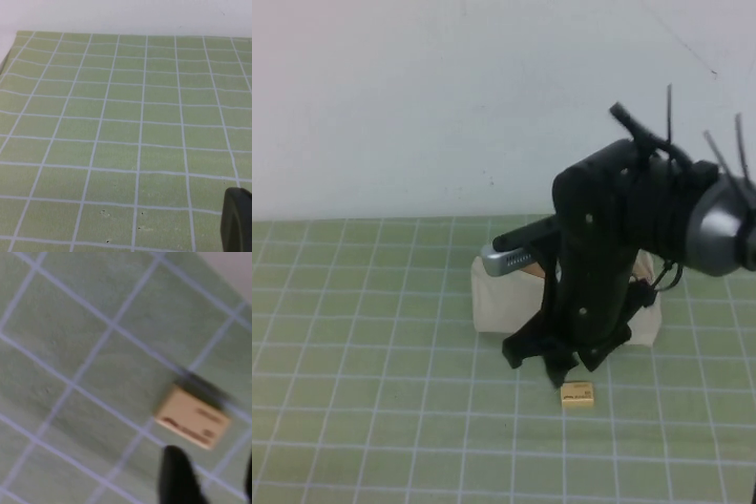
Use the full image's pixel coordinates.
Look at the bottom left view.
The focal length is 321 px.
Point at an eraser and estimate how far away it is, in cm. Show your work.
Location: (193, 417)
Opposite edges: (162, 401), (221, 436)
Size in the image = √((221 − 162)² + (436 − 401)²) = 69 px
Physical size ≈ 3.9 cm
Distance from the camera = focal length × physical size ÷ size in the image = 321 × 3.9 ÷ 69 = 18.1 cm
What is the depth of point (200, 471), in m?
0.197
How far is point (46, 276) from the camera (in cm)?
17.2
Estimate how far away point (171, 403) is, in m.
0.183
